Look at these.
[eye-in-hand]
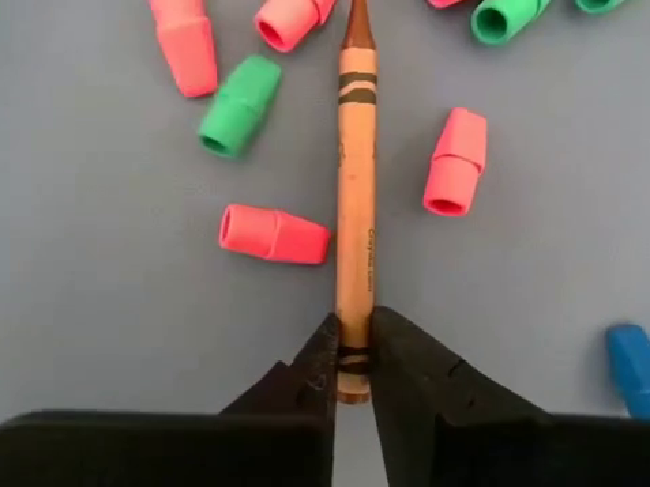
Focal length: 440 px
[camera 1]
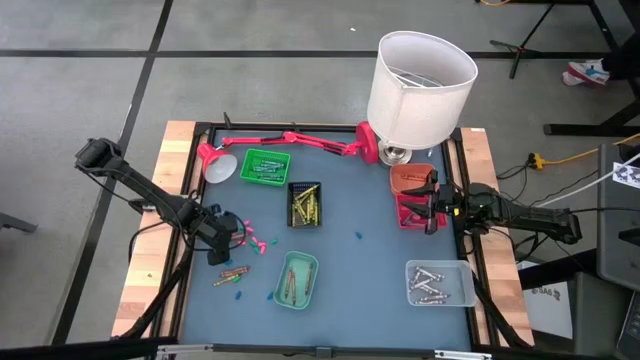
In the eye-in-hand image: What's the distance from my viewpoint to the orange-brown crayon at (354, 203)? It's about 99mm away.
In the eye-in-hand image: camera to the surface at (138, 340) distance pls I'd estimate 105mm.
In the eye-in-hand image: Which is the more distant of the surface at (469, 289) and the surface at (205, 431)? The surface at (469, 289) is further.
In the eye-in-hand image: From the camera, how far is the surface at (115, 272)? That's 102mm.
